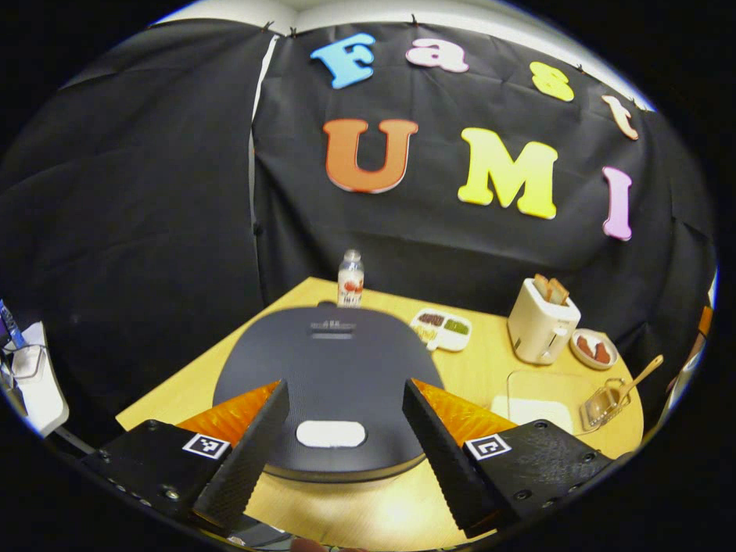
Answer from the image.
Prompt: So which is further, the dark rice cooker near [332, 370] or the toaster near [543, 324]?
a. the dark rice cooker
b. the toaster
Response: b. the toaster

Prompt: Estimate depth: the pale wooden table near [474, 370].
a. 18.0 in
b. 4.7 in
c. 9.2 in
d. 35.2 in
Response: a. 18.0 in

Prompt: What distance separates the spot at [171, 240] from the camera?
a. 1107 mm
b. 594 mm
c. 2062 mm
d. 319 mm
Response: b. 594 mm

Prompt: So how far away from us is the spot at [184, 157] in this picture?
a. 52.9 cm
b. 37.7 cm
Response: a. 52.9 cm

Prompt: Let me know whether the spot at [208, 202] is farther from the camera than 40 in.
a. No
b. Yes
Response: a. No

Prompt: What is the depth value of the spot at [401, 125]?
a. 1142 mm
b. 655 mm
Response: b. 655 mm

